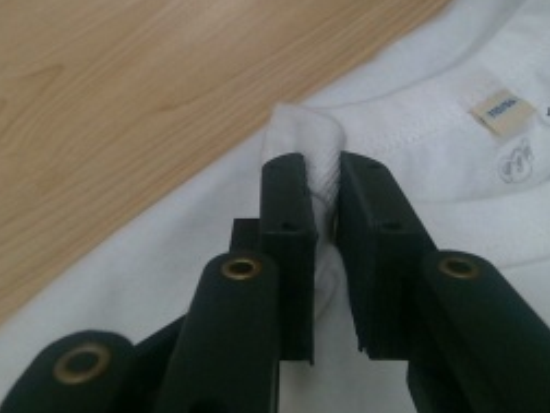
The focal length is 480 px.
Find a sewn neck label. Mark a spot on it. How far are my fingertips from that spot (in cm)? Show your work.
Where the fingertips would meet: at (311, 197), depth ≈ 11.4 cm
Sewn neck label: at (503, 112), depth ≈ 13.2 cm
Forward = object depth - fingertip depth = 13.2 - 11.4 = 1.8 cm
Right of the fingertips ≈ 5.5 cm
Down from the fingertips ≈ -2.3 cm
Straight-line distance = √(forward² + right² + down²) = √(1.8² + 5.5² + (-2.3)²) = 6.2 cm
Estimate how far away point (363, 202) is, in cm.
8.5
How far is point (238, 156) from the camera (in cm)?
15.2
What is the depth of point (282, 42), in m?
0.183
